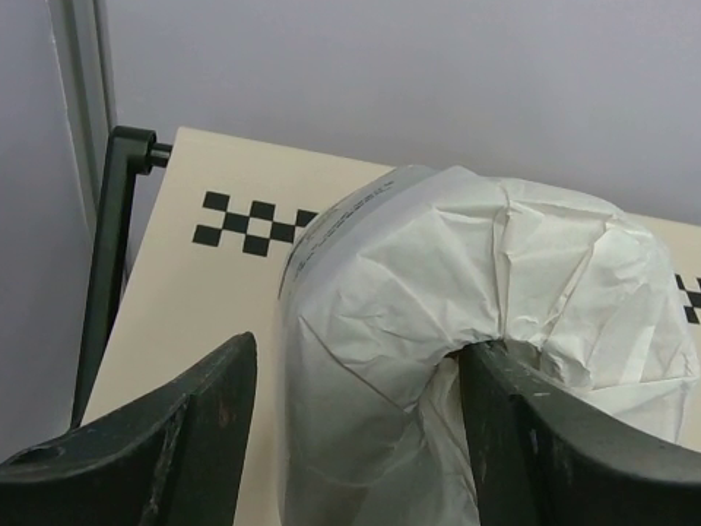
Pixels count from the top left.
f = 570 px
Should the jaws be shifted right to match up with the white roll at 428,263?
(a) No
(b) Yes
Answer:
(b)
Where along the depth axis is the white roll at 428,263, counting from the camera?
(a) 5.1 cm
(b) 8.0 cm
(c) 3.3 cm
(d) 12.4 cm
Answer:
(d)
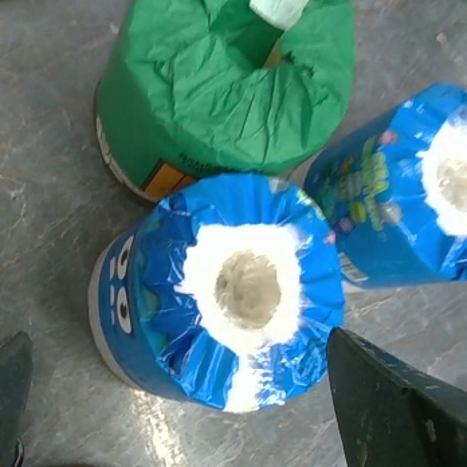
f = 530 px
Should the jaws be shifted right to match up with the blue roll at 420,193?
(a) No
(b) Yes
Answer:
(b)
Where along the depth axis is the green roll at 196,102, counting from the camera?
(a) 11.1 cm
(b) 22.3 cm
Answer:
(b)
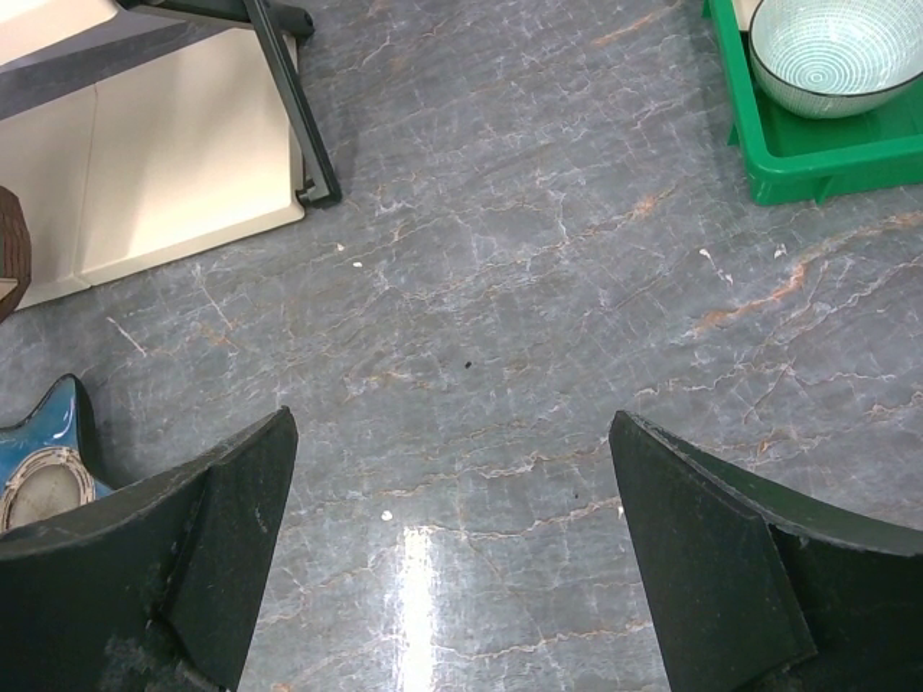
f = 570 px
Should the jaws be shifted right to match up with the tray at 799,159?
(a) Yes
(b) No
Answer:
(a)
Where along the depth axis is the bowl at 831,58, counting from the camera?
(a) 84.3 cm
(b) 39.1 cm
Answer:
(b)
